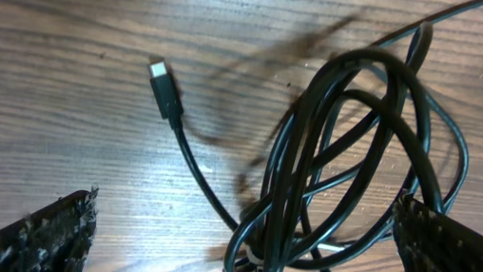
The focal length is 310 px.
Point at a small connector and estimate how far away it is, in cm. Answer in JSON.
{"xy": [163, 80], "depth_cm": 16.4}
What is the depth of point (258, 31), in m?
0.168
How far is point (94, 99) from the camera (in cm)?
16.3
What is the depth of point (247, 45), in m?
0.169
